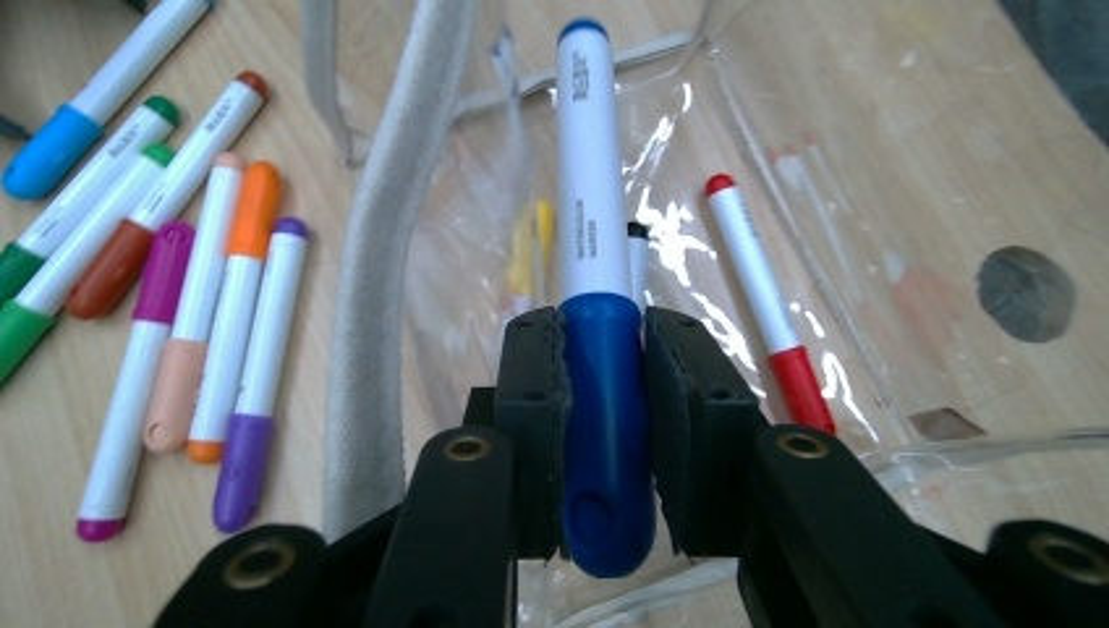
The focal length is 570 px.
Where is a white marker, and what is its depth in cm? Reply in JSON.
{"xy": [103, 514], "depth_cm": 22.4}
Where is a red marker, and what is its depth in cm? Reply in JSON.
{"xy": [791, 365], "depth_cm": 25.5}
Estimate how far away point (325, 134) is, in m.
0.278
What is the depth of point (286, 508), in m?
0.241
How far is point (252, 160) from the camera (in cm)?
27.3
